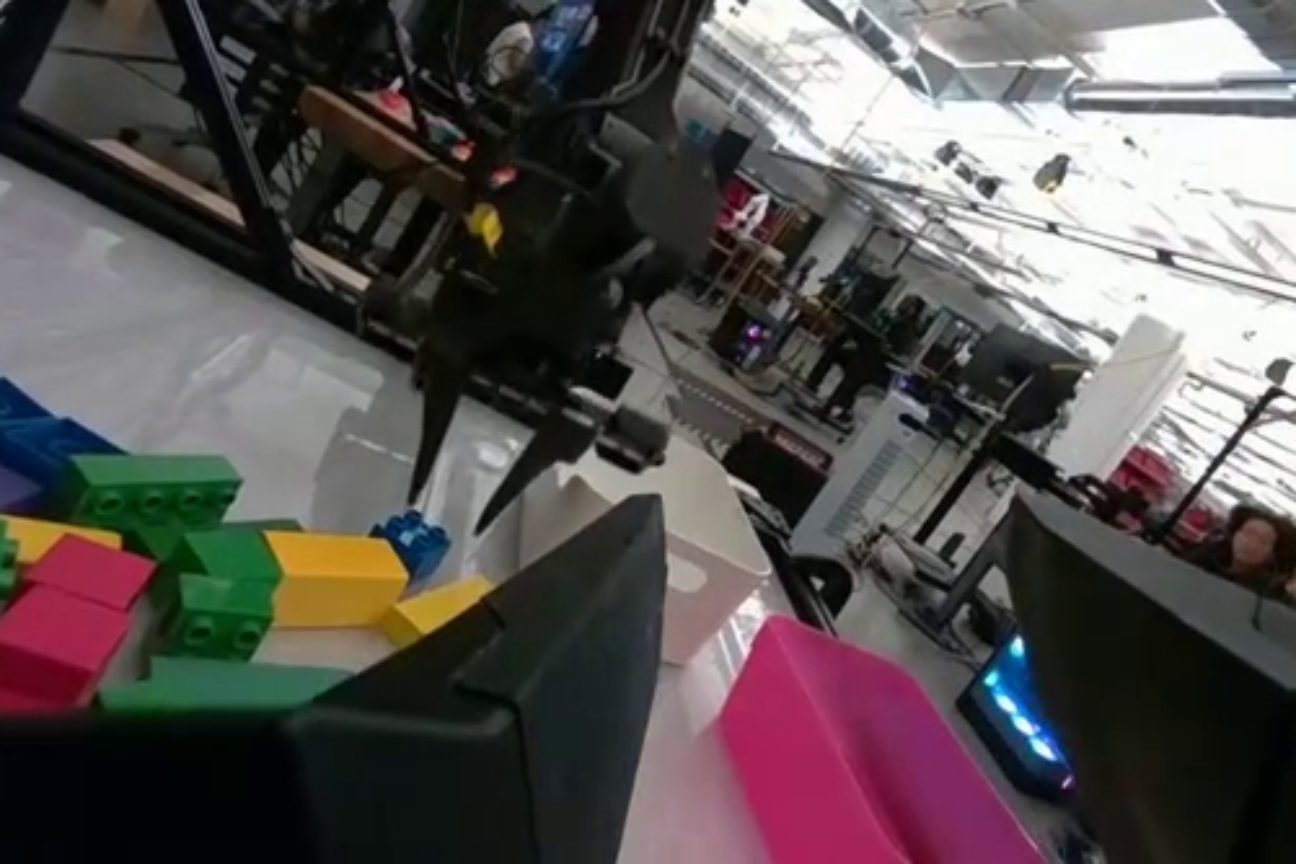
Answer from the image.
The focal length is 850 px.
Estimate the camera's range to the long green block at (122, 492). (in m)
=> Roughly 0.33 metres.
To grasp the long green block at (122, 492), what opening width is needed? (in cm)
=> Roughly 3 centimetres.
